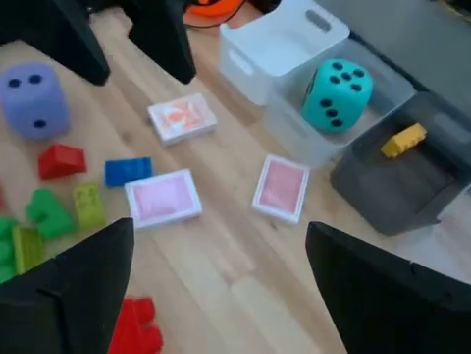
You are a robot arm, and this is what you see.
### Along the approach axis only, how far from the fingertips to the toys at (89, 206)?
0.279 metres.

### Still short of the teal die at (339, 84) after the jaws advance 0.6 metres straight ahead? Yes or no?
No.

### Is the teal die at (339, 84) sitting left or right of the fingertips?
Right.

